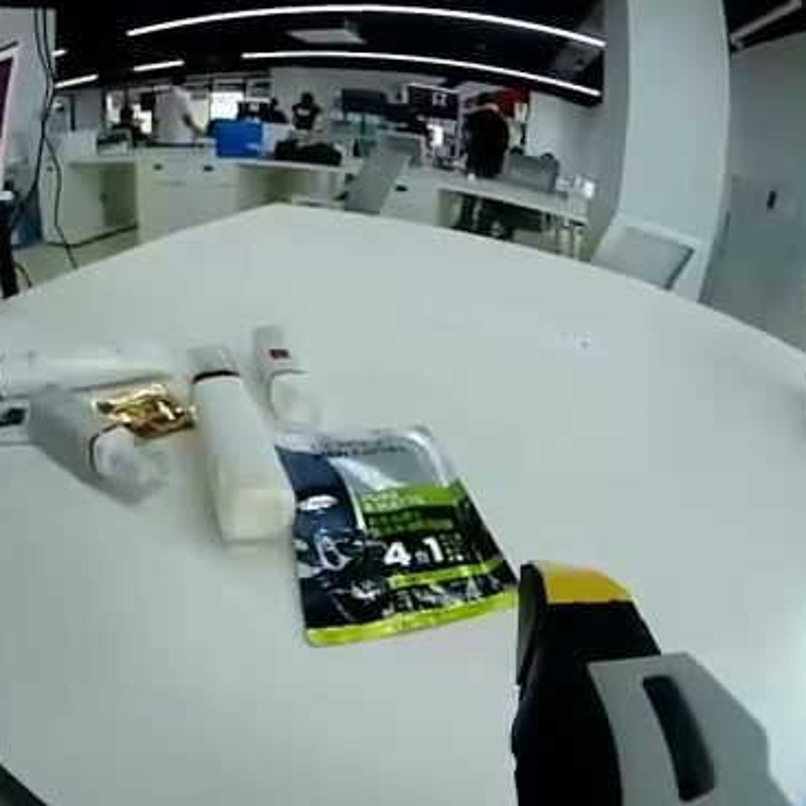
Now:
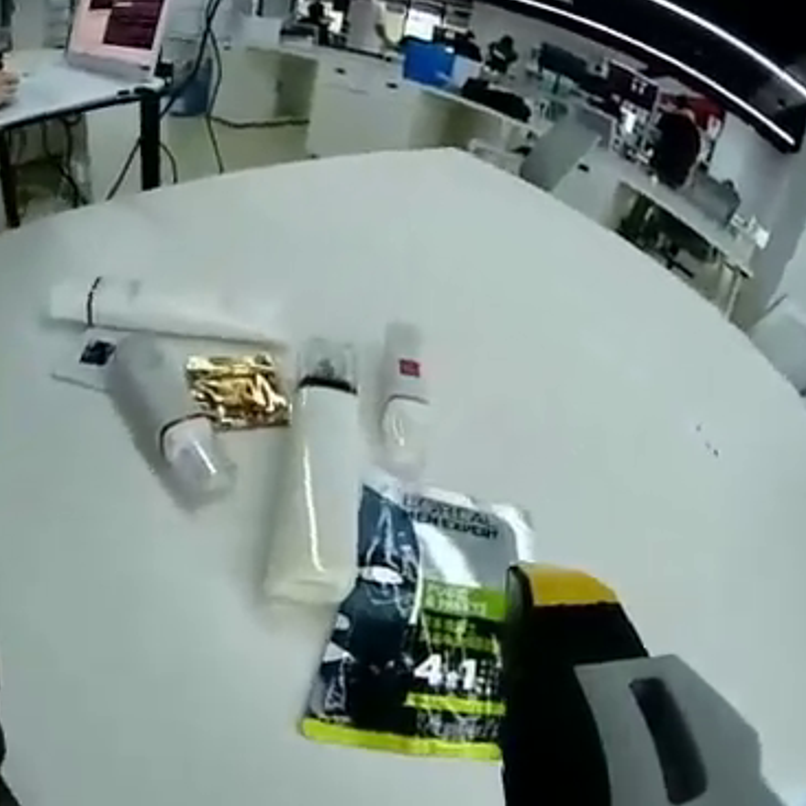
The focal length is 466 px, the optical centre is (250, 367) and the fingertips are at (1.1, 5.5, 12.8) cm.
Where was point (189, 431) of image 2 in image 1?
[113, 437]
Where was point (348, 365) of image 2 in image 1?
[225, 359]
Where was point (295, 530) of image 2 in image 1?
[230, 469]
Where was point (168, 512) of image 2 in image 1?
[111, 510]
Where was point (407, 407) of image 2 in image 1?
[288, 379]
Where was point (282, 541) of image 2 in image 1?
[222, 483]
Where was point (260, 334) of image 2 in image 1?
[148, 370]
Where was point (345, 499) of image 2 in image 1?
[264, 446]
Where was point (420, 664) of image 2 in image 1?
[386, 553]
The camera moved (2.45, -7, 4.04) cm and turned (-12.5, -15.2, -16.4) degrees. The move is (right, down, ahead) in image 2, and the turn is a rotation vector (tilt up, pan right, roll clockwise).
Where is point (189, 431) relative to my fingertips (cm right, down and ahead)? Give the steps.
Same point in image 1: (113, 437)
Lens distortion: small
Without the rotation = (113, 437) rotated by (12.5, 15.2, 16.4) degrees = (240, 312)
Parallax in y = 312 - 431 = -119 px
Pixels from centre = 312 - 367 = -55 px
Depth = (focal length * move down - pixels from centre * move ahead) / parallax = (466 * (-7) - (-55) * 4.04) / (-119) = (-3262 - (-222.2)) / (-119) = -3039.8 / (-119) = 25.5 cm
Right of the camera = (x - centre x) * depth / focal length = (189 - 250) * 25.5 / 466 = -3.3 cm
Down from the camera = (y - centre y) * depth / focal length = (431 - 367) * 25.5 / 466 = 3.5 cm
From the fingertips = (right, down, depth) - fingertips = (-3.3, 3.5, 25.5) - (1.1, 5.5, 12.8) = (-4.4, -2.0, 12.7) cm
Would the fingertips close on that exact spot? no
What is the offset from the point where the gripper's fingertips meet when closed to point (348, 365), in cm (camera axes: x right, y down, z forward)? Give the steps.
Same point in image 1: (225, 359)
Lens distortion: small
Without the rotation = (225, 359) rotated by (12.5, 15.2, 16.4) degrees = (369, 266)
Parallax in y = 266 - 365 = -99 px
Pixels from centre = 266 - 367 = -101 px
Depth = (focal length * move down - pixels from centre * move ahead) / parallax = (466 * (-7) - (-101) * 4.04) / (-99) = (-3262 - (-408.04)) / (-99) = -2853.96 / (-99) = 28.8 cm
Right of the camera = (x - centre x) * depth / focal length = (348 - 250) * 28.8 / 466 = 6.1 cm
Down from the camera = (y - centre y) * depth / focal length = (365 - 367) * 28.8 / 466 = -0.1 cm
From the fingertips = (right, down, depth) - fingertips = (6.1, -0.1, 28.8) - (1.1, 5.5, 12.8) = (5.0, -5.6, 16.0) cm
Would the fingertips close on that exact spot? no
